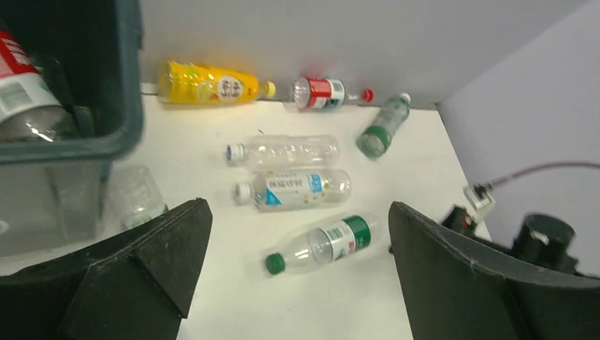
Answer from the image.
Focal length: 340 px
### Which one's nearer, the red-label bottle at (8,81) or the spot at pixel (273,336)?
red-label bottle at (8,81)

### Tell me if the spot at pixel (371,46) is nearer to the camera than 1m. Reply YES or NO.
YES.

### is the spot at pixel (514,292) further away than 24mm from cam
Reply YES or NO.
YES.

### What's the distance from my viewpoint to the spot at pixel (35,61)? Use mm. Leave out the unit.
402

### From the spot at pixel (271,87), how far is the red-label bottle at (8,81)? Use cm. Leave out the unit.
42.3

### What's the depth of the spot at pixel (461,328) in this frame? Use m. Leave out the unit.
0.076

